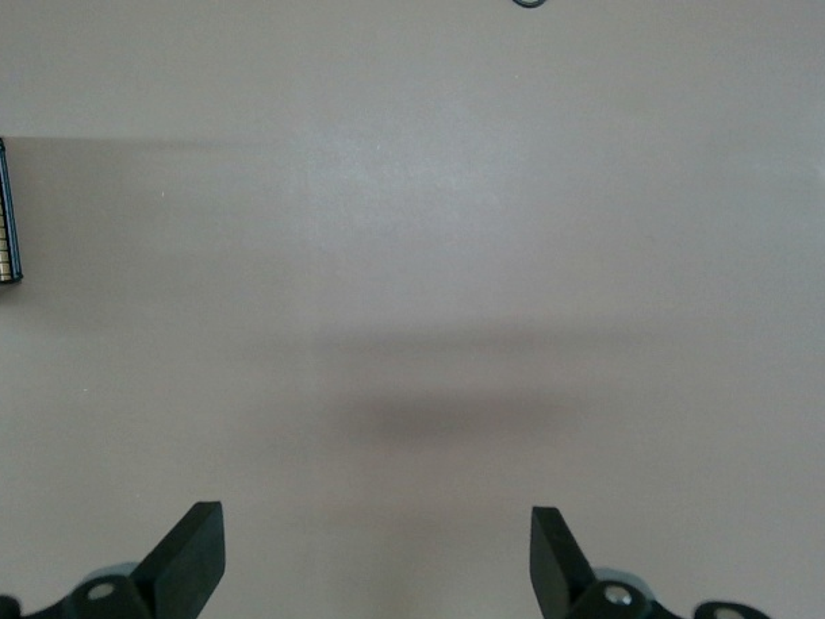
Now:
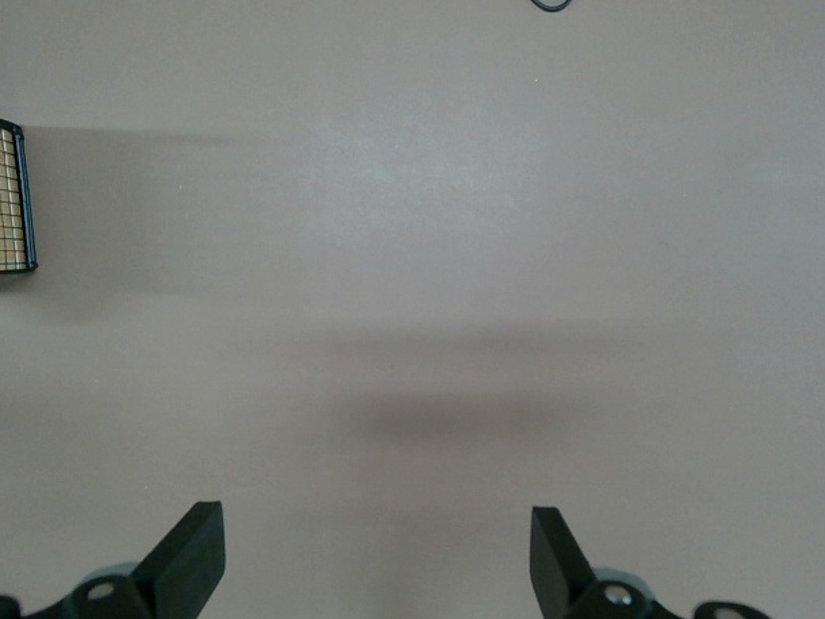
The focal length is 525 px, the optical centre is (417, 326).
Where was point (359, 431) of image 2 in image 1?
[349, 434]
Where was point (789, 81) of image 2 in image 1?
[771, 71]
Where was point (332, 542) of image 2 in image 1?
[325, 546]
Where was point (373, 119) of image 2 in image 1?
[354, 121]
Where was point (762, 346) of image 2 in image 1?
[752, 338]
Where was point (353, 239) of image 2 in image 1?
[337, 242]
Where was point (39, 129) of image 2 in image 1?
[20, 139]
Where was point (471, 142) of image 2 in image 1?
[452, 141]
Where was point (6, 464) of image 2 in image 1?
out of view
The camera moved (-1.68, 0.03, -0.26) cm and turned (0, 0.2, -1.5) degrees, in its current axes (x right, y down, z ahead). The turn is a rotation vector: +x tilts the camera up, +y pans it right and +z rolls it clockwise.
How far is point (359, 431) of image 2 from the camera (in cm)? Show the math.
Same point in image 1: (349, 434)
Lens distortion: small
Corrected for the turn = (349, 434) rotated by (0, -0.2, 1.5) degrees = (344, 432)
Parallax in x = 344 - 359 = -15 px
Pixels from centre = 344 - 417 = -73 px
Depth = (focal length · move right - pixels from centre · move ahead) / parallax = (525 · (-1.68) - (-73) · (-0.26)) / (-15) = (-882 - 18.98) / (-15) = -900.98 / (-15) = 60.1 cm
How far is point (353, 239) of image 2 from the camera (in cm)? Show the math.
Same point in image 1: (337, 242)
Lens distortion: small
Corrected for the turn = (337, 242) rotated by (0, -0.2, 1.5) degrees = (337, 240)
Parallax in x = 337 - 353 = -16 px
Pixels from centre = 337 - 417 = -80 px
Depth = (focal length · move right - pixels from centre · move ahead) / parallax = (525 · (-1.68) - (-80) · (-0.26)) / (-16) = (-882 - 20.8) / (-16) = -902.8 / (-16) = 56.4 cm
